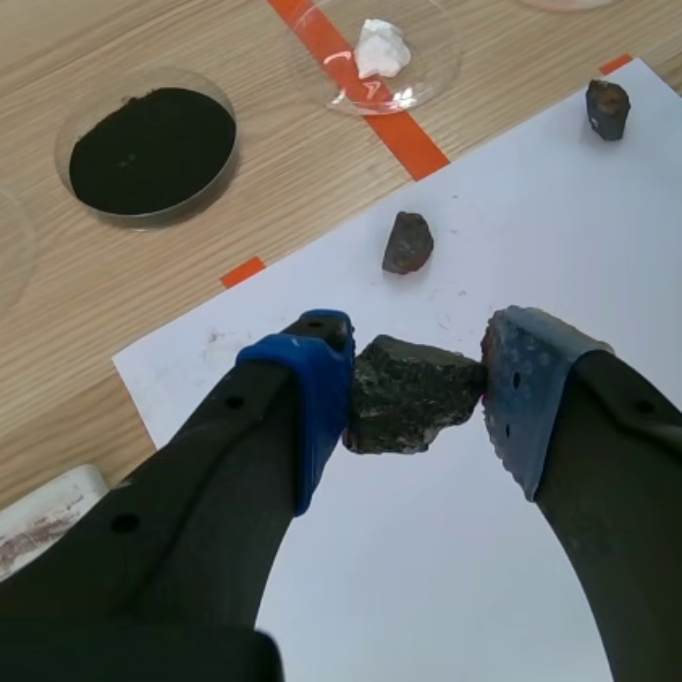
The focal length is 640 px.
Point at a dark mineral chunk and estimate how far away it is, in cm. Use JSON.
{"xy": [412, 388], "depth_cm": 13.1}
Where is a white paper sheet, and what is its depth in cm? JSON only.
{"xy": [424, 595], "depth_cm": 22.9}
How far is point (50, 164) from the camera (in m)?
0.312
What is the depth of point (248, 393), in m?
0.104
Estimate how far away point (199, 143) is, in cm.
30.9
